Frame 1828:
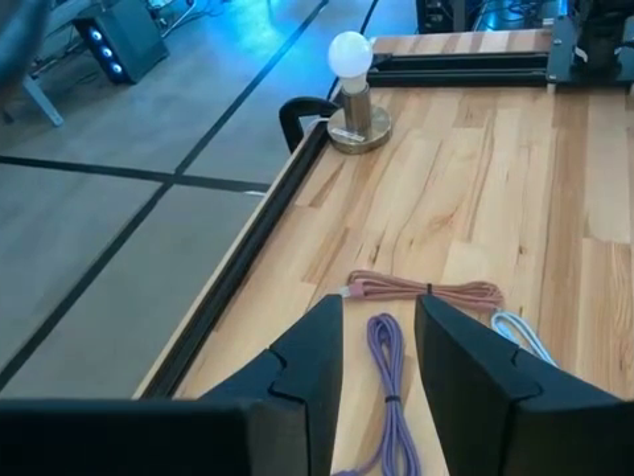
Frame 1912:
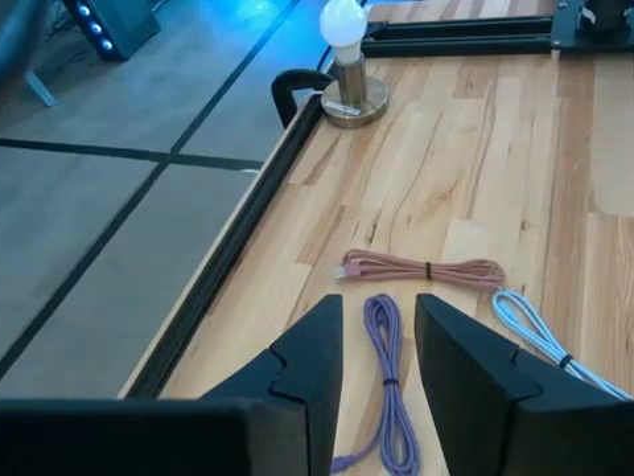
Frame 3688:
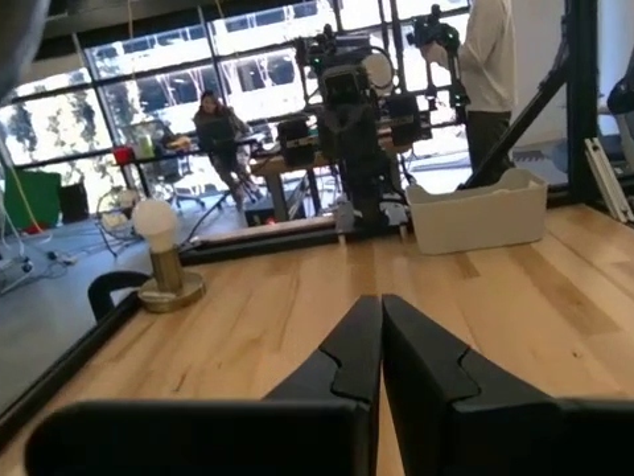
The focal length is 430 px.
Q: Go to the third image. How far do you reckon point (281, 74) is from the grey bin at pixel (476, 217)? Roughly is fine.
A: 4006 mm
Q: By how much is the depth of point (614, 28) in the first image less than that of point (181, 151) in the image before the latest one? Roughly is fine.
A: 1763 mm
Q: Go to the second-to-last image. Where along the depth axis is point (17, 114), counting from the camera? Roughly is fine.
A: 3141 mm
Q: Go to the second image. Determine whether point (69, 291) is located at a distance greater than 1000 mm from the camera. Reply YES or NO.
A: YES
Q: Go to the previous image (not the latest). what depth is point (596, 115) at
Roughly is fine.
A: 497 mm
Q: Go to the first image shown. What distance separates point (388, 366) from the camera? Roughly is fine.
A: 387 mm
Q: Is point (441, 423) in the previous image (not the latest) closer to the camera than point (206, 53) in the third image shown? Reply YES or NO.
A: YES
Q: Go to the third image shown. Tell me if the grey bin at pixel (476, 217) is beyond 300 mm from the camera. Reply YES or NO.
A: YES
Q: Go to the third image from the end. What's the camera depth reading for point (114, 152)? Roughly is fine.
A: 2688 mm
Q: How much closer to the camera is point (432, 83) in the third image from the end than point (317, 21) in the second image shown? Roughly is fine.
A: 2211 mm
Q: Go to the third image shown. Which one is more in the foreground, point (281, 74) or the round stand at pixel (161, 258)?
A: the round stand at pixel (161, 258)
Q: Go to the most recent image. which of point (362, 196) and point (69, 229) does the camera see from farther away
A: point (69, 229)
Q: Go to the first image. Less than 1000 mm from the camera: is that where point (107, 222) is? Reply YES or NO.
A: NO
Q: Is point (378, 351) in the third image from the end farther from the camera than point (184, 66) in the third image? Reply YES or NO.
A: NO
